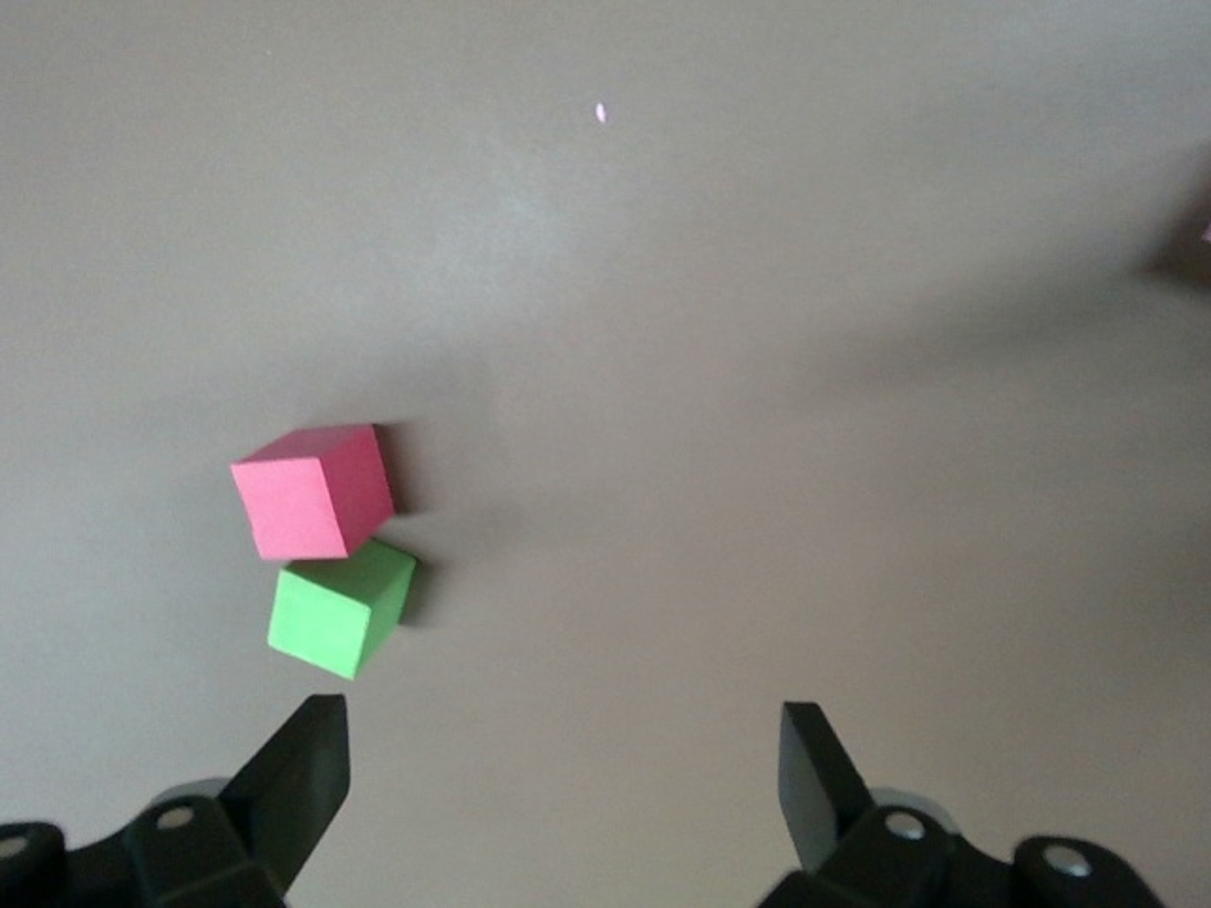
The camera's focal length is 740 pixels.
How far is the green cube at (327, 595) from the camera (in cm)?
46.6
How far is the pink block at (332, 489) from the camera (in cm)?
41.2
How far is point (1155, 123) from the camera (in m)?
0.309
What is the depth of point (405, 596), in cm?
49.2
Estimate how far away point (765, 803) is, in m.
0.487
